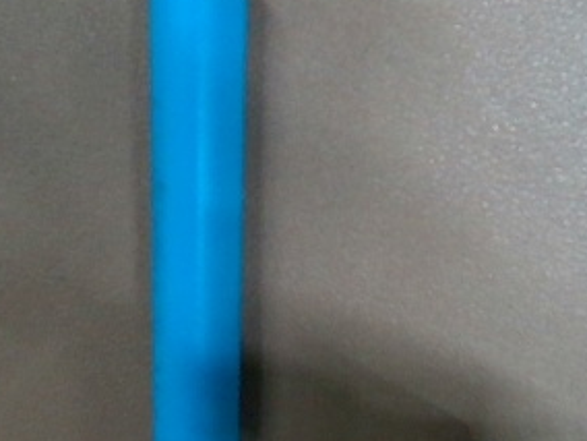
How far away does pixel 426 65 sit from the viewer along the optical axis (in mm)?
134

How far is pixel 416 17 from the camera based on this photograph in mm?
132

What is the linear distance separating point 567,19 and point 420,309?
0.055 meters

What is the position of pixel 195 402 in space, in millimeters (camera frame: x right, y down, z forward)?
(-16, 30, 135)

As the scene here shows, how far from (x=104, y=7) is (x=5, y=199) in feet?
0.127

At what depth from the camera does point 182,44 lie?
122mm

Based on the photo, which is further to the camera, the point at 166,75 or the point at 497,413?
the point at 497,413

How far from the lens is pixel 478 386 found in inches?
5.71

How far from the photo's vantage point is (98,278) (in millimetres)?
144

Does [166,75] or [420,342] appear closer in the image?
[166,75]

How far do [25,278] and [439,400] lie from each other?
7.8 centimetres

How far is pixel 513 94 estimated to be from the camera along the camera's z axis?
0.134m

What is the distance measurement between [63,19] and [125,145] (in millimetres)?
24

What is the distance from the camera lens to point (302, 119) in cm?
13.7

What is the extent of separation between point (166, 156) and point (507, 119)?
0.057 metres

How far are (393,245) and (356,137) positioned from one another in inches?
0.78

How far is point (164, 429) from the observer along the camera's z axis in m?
0.137

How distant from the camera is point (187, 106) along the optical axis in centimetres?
12.4

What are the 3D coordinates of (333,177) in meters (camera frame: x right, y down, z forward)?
(0.007, -0.008, 0.139)

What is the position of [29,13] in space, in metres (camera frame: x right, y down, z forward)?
(-0.045, -0.036, 0.135)
